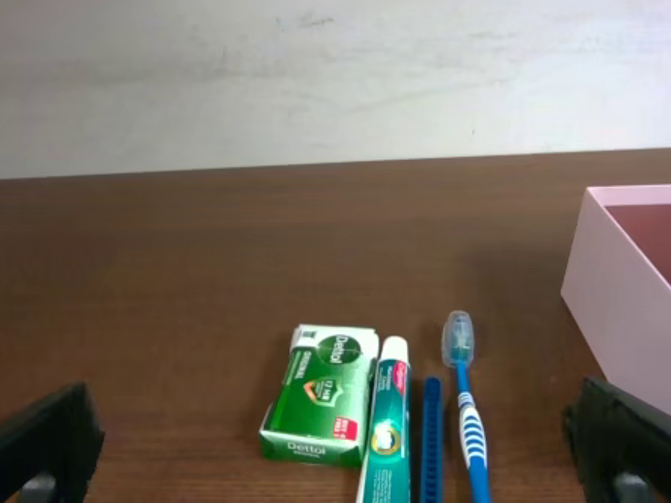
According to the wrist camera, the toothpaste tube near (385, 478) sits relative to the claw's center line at 0.149 metres down.
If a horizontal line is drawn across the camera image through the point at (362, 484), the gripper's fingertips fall above it.
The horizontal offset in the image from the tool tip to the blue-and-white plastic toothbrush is 0.081 metres to the right.
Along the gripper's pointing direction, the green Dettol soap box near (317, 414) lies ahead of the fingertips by 0.125 metres.
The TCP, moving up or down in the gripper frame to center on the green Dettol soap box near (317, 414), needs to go 0.134 metres down.
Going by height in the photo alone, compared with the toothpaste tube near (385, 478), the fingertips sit higher.
